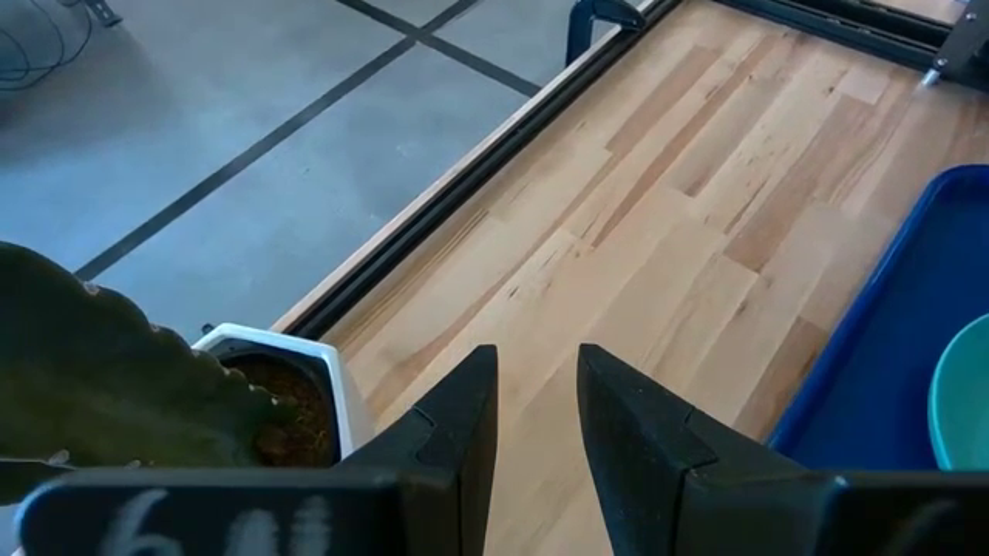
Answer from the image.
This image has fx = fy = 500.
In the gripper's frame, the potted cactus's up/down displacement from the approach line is 43mm down.
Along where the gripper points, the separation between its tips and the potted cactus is 53mm.
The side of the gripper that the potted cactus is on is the left.
